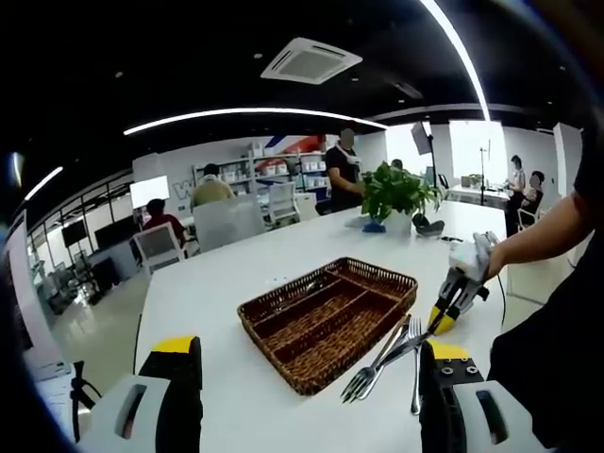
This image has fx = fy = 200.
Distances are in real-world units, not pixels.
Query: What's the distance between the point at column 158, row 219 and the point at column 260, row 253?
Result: Roughly 154.0 cm.
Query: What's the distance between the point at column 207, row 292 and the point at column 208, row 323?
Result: Roughly 17.6 cm.
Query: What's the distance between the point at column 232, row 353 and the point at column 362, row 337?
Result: Roughly 25.7 cm.
